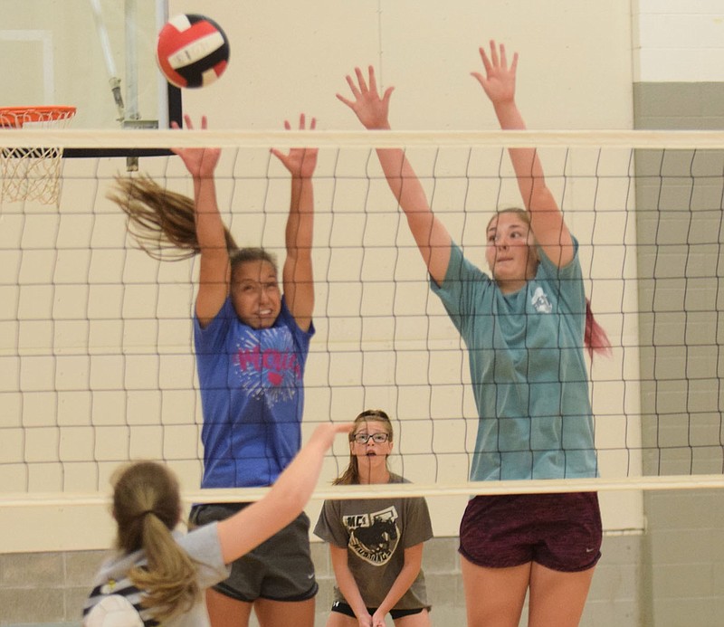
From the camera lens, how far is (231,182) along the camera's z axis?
1129cm

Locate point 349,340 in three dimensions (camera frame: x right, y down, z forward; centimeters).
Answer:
(-7, 14, 1134)

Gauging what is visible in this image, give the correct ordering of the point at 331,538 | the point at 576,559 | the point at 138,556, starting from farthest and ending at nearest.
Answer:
the point at 331,538, the point at 576,559, the point at 138,556

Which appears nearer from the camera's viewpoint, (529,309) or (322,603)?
(529,309)

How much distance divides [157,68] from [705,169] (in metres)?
3.25

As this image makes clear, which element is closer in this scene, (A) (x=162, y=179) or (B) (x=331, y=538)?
(B) (x=331, y=538)

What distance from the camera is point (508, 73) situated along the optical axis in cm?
711

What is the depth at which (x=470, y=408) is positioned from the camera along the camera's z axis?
11375 mm

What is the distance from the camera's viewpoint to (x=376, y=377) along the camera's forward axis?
11.3 meters

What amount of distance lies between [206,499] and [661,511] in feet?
16.8

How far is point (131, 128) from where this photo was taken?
31.2 ft

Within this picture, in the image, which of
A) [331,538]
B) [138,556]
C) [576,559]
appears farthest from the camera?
[331,538]

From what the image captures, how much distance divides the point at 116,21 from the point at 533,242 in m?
3.76

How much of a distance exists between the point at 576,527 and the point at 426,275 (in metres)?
4.49

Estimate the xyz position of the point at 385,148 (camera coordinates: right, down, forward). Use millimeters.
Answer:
(80, -568, 7324)

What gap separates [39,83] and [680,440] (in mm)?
3953

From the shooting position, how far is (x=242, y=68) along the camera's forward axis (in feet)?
36.7

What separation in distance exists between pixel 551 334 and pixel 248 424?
1.04 m

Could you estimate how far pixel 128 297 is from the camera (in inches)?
442

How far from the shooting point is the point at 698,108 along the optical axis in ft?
37.5

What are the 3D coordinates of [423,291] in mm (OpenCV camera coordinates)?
(332, -116, 11375)

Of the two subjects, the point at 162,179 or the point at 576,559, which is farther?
the point at 162,179

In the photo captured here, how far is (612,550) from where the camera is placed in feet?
37.7
